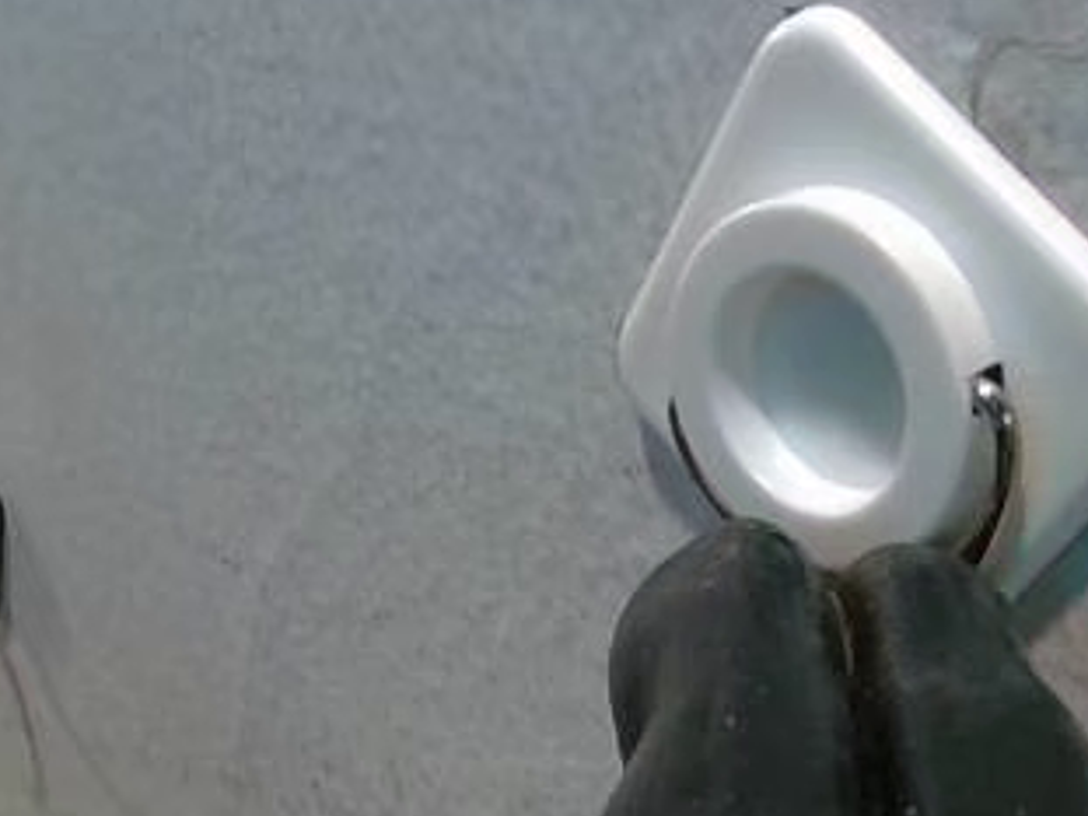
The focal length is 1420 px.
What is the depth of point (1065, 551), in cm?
12.7
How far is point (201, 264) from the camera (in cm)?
21.8
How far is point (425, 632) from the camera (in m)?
0.21
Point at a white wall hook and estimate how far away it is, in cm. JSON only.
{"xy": [876, 344], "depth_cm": 12.4}
